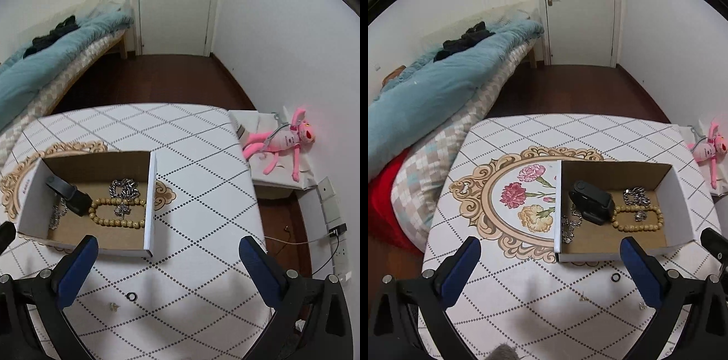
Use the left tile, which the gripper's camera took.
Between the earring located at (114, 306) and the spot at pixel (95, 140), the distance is twenty-nine centimetres.
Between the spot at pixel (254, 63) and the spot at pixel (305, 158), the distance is seventy-eight centimetres.
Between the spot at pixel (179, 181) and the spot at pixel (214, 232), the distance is nine centimetres.
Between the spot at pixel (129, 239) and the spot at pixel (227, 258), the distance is fourteen centimetres.
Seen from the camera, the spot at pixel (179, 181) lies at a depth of twenty-seven centimetres.
